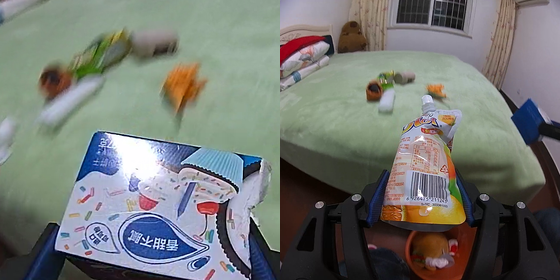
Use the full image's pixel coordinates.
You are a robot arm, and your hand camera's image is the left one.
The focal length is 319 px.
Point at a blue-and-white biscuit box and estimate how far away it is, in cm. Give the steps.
Position in the image: (163, 214)
Endpoints: (70, 197), (250, 228)
Size in the image = √((250 - 70)² + (228 - 197)²) = 183 px
Actual size ≈ 6.8 cm
Depth = focal length × actual size / size in the image = 319 × 6.8 / 183 = 11.9 cm
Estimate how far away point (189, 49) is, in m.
0.547
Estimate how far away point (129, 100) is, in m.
0.429
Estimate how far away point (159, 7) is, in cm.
82.5
